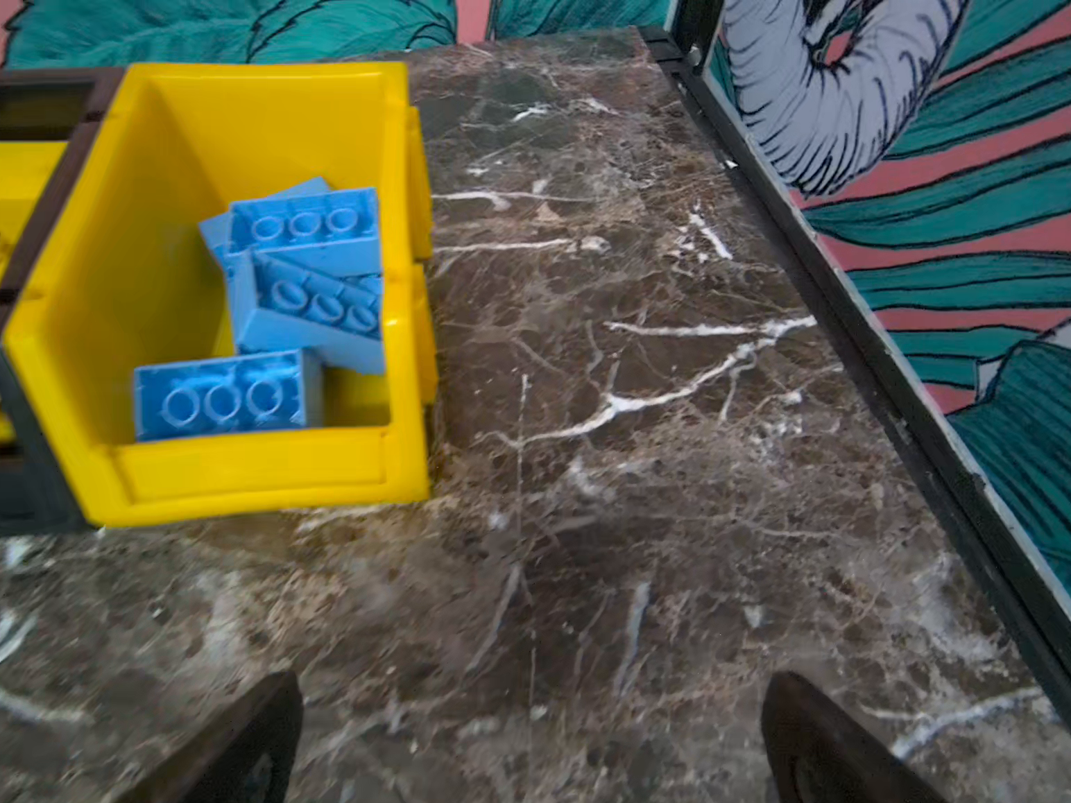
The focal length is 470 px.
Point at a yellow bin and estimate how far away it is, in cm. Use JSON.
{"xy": [211, 136], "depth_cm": 21.9}
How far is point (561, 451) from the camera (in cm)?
21.9
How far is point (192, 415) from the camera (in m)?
0.180
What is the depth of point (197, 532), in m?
0.197
